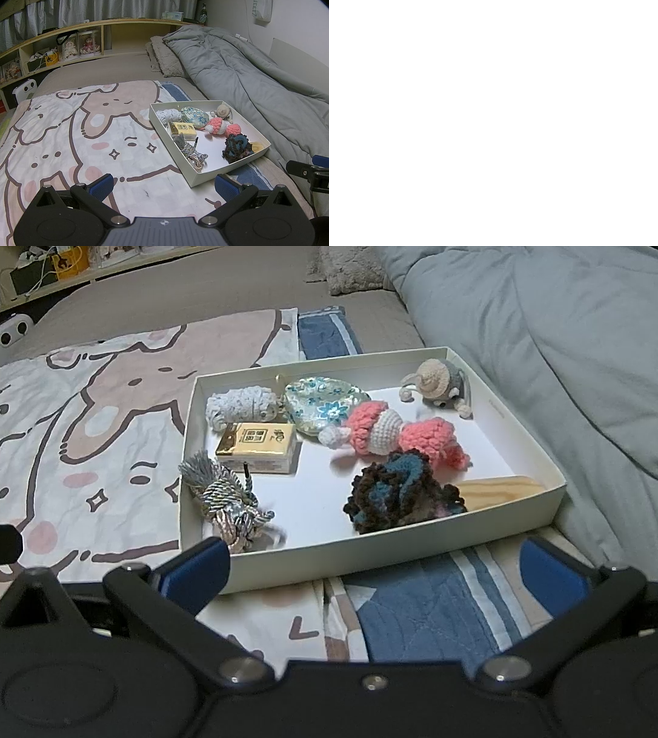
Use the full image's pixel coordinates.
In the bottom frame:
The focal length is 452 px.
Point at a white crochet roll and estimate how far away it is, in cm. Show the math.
Pixel: (239, 404)
Edges: (205, 419), (279, 398)
Size in the image = sqrt((279 - 205)**2 + (419 - 398)**2) = 77 px
Physical size ~ 8.4 cm
Depth = focal length * physical size / size in the image = 452 * 8.4 / 77 = 49.3 cm
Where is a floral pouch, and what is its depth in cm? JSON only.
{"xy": [324, 403], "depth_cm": 47.6}
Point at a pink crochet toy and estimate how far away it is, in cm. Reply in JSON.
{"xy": [400, 434], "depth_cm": 42.7}
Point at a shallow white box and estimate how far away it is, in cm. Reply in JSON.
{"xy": [527, 515], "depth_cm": 35.9}
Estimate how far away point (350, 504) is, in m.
0.359
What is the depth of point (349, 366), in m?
0.538
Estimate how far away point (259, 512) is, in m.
0.356
